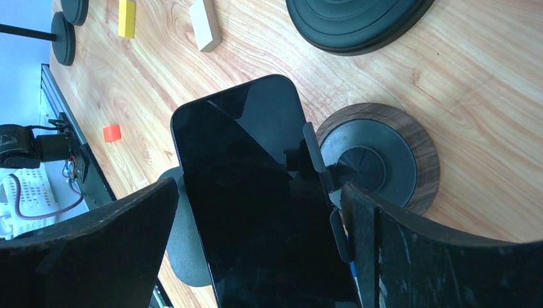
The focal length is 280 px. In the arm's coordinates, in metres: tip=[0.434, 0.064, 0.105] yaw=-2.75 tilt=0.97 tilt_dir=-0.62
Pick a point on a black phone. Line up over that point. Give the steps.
Black phone: pixel (244, 160)
Where the gripper would land: (257, 185)
Offset right in the image ≈ -0.002 m
Offset up in the image ≈ 0.015 m
Image right, in the arm's axes = (cos(yaw), sin(yaw)) = (cos(-2.75), sin(-2.75)) = (-0.924, -0.382)
Image up, in the arm's axes = (-sin(yaw), cos(yaw)) = (0.382, -0.924)
Move = offset right · image right + offset up · image up = -0.002 · (-0.924, -0.382) + 0.015 · (0.382, -0.924) = (0.008, -0.013) m
Target = tip + move = (0.434, 0.064) + (0.008, -0.013) = (0.442, 0.051) m
Length of the move = √(0.008² + (-0.013)²) = 0.015 m
Already lined up (within 0.02 m)? 0.015 < 0.02, so yes
